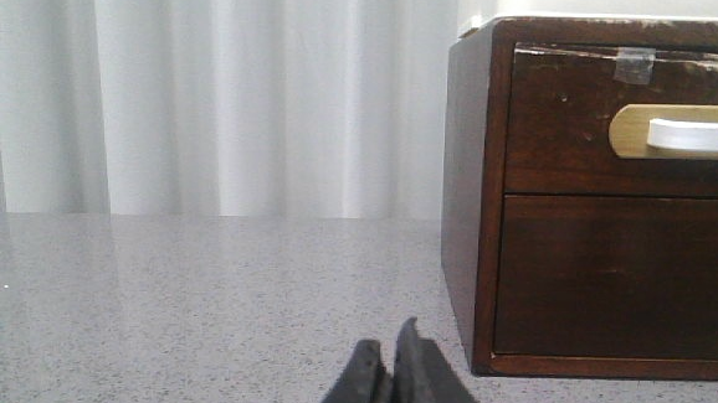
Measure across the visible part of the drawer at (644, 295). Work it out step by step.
Real size ≈ 10.0 cm
Endpoints: (643, 359), (647, 199)
Size in pixels = √((647 - 643)² + (359 - 199)²) = 160 px
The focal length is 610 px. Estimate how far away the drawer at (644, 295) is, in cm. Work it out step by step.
Distance from the camera = focal length × real size / size in pixels = 610 × 10.0 / 160 = 38.1 cm
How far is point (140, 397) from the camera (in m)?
0.350
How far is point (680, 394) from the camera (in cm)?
36.5
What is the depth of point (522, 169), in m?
0.347
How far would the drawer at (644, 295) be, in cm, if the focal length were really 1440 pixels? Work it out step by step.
Distance from the camera = focal length × real size / size in pixels = 1440 × 10.0 / 160 = 90.0 cm
